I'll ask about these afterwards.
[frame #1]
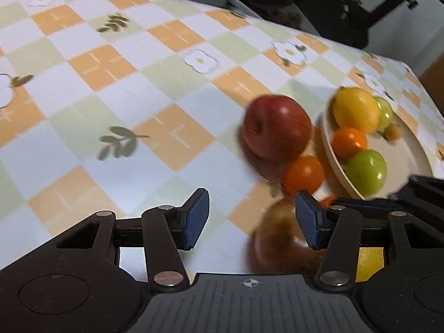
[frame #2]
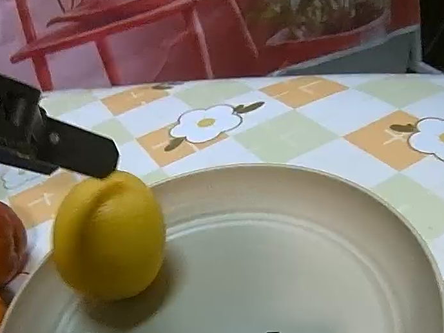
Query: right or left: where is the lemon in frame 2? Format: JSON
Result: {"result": "left"}
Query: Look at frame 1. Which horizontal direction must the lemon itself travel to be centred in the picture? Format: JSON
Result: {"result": "left"}
